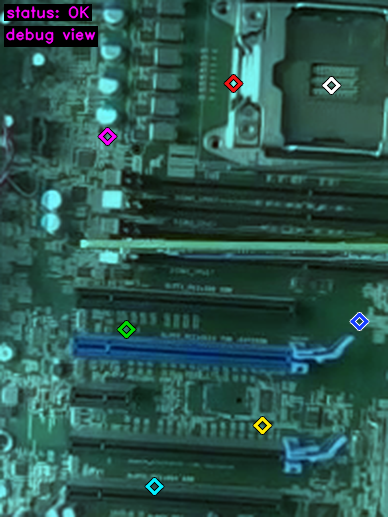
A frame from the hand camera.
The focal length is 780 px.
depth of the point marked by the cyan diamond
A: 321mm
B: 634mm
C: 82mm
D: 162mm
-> A: 321mm
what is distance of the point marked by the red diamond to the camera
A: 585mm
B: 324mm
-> B: 324mm
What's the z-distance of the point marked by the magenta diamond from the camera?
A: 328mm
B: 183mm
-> A: 328mm
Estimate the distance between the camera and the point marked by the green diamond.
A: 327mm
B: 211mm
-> A: 327mm
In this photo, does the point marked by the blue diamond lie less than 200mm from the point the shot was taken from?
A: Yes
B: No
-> B: No
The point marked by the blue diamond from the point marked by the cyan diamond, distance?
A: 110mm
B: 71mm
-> A: 110mm
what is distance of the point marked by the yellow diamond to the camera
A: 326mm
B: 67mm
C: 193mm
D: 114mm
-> A: 326mm
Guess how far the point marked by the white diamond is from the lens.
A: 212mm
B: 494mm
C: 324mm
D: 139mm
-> C: 324mm
